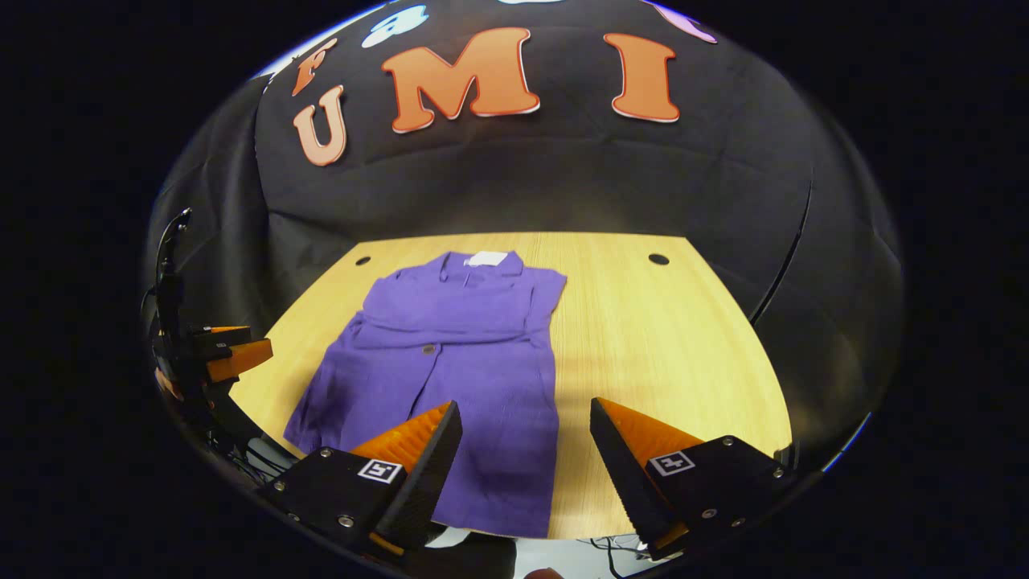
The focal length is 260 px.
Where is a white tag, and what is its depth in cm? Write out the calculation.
Location: (487, 258)
Endpoints: (466, 259), (505, 257)
Size in the image = sqrt((505 - 466)**2 + (259 - 257)**2) = 39 px
Real size ~ 9.5 cm
Distance from the camera = focal length * real size / size in the image = 260 * 9.5 / 39 = 63.3 cm
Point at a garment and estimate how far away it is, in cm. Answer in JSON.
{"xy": [444, 340], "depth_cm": 37.0}
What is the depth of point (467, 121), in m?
0.43
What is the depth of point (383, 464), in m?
0.07
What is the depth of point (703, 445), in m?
0.07
